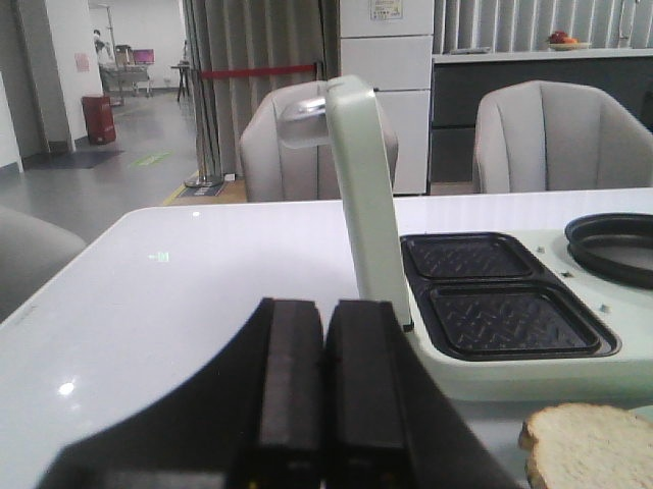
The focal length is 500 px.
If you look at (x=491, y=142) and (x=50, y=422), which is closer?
(x=50, y=422)

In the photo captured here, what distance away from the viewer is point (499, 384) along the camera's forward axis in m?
0.360

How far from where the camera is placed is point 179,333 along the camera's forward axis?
518 mm

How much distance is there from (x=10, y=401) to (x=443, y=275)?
15.59 inches

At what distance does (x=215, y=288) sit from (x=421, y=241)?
256 millimetres

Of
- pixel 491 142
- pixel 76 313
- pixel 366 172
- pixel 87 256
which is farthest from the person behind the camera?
pixel 491 142

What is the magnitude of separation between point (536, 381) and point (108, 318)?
434mm

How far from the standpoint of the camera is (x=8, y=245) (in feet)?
2.212

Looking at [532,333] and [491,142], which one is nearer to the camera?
[532,333]

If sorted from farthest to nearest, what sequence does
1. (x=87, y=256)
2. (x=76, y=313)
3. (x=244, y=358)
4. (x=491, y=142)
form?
(x=491, y=142)
(x=87, y=256)
(x=76, y=313)
(x=244, y=358)

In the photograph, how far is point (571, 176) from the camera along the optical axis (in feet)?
4.575

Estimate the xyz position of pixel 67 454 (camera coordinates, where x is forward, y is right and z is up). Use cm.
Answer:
(6.4, -3.3, -2.9)

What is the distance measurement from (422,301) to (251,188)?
119.2cm

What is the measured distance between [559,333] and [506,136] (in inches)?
42.03

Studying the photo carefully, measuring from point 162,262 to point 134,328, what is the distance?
17.7 cm

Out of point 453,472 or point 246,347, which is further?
point 246,347

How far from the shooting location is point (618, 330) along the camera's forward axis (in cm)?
38.8

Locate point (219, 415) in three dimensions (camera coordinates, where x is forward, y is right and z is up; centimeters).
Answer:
(7.3, -1.6, -2.8)

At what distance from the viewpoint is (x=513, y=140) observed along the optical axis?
1.371 metres

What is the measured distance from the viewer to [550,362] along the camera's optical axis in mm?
355

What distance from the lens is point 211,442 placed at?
0.067 metres

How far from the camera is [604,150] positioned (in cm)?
135.9

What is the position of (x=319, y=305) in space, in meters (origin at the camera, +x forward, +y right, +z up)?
(0.565, -0.008, -0.094)
